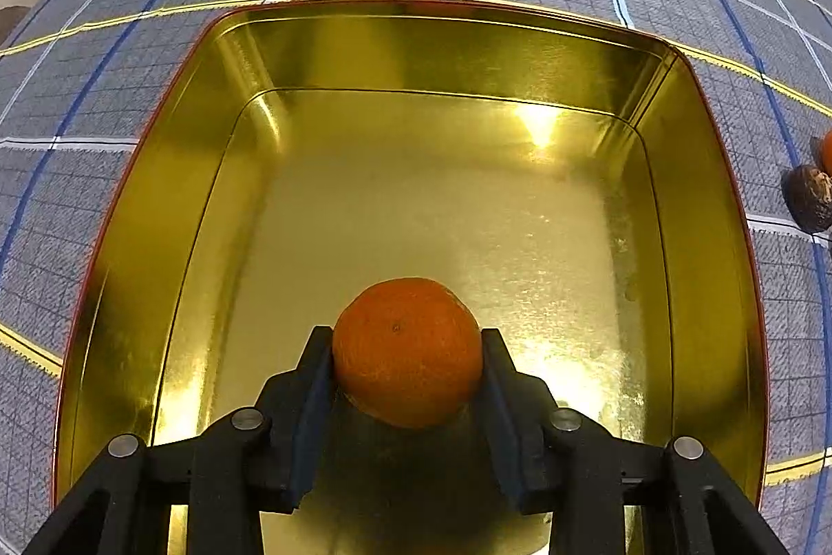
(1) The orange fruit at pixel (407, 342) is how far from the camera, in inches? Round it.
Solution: 4
